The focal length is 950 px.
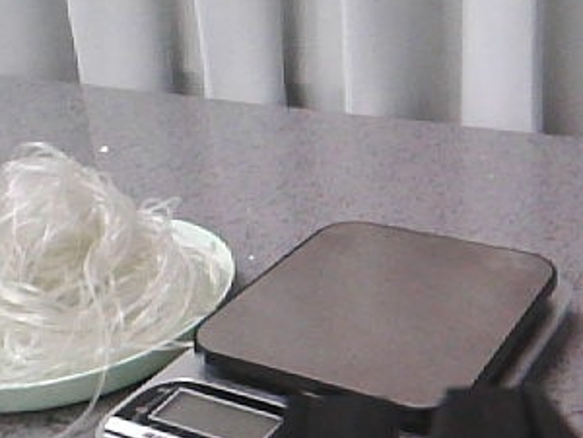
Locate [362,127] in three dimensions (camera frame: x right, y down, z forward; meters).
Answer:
(0.058, -0.075, 0.784)

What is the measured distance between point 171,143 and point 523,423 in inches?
27.34

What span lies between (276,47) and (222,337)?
1.594 feet

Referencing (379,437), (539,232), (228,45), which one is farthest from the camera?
(228,45)

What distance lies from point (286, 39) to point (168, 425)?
1.762 ft

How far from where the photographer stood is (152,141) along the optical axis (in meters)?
0.788

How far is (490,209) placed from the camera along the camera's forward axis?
0.626 meters

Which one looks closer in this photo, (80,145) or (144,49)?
(80,145)

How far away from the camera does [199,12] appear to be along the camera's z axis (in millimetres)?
878

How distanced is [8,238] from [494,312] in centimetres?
23.6

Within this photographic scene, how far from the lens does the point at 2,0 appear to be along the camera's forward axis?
1.010 meters

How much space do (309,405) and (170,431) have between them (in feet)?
1.037

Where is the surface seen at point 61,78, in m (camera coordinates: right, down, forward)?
(-0.239, -0.147, 1.037)

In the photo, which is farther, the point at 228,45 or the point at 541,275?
the point at 228,45

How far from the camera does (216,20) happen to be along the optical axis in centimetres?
87.6

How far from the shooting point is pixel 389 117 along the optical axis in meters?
0.800

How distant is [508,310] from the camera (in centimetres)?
43.9

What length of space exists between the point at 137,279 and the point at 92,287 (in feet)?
0.076

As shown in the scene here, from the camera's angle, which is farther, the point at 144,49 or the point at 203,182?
the point at 144,49

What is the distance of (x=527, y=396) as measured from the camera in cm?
10.6

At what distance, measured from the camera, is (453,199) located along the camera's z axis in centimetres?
64.3

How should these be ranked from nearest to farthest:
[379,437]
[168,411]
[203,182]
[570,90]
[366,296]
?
[379,437], [168,411], [366,296], [203,182], [570,90]

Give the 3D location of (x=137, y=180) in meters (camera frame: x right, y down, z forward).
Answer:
(-0.111, -0.028, 0.714)
